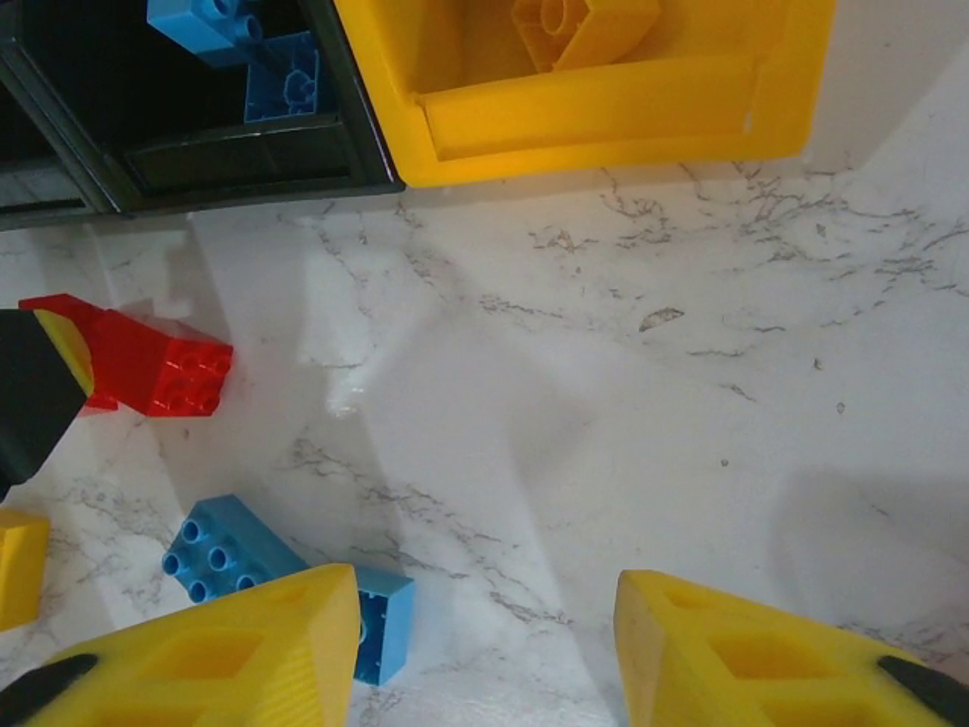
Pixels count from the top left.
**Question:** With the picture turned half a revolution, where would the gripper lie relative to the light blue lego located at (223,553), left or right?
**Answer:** Left

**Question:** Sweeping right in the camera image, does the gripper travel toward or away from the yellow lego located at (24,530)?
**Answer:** Away from

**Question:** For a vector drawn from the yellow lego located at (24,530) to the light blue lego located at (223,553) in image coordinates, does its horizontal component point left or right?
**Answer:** Right

